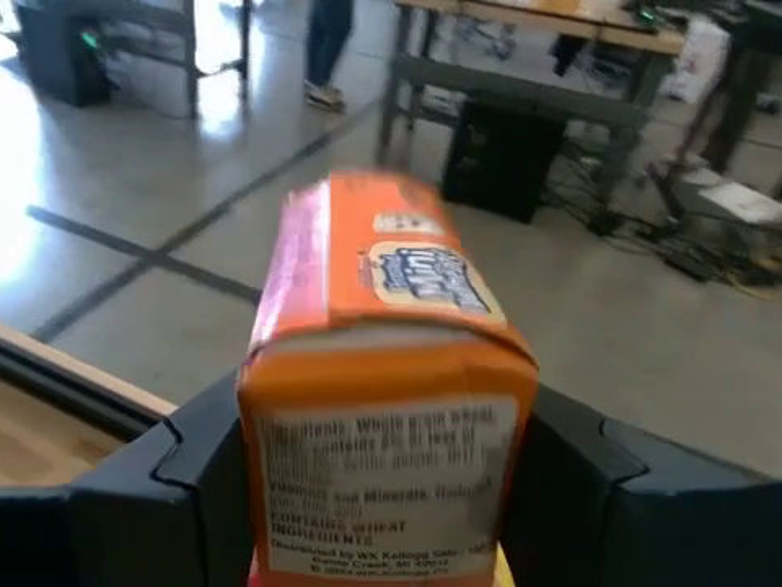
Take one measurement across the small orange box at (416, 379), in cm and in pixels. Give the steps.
Physical span ≈ 4.1 cm
Endpoints: (238, 379), (538, 379)
Span in the image = 538 - 238 = 300 px
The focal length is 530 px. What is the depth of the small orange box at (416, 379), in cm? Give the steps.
Depth = focal length * physical span / span in the image = 530 * 4.1 / 300 = 7.2 cm
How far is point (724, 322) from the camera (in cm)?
204.0
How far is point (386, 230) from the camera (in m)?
0.10
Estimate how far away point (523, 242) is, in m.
2.38
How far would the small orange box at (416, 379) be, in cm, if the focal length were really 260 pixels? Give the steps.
Depth = focal length * physical span / span in the image = 260 * 4.1 / 300 = 3.6 cm
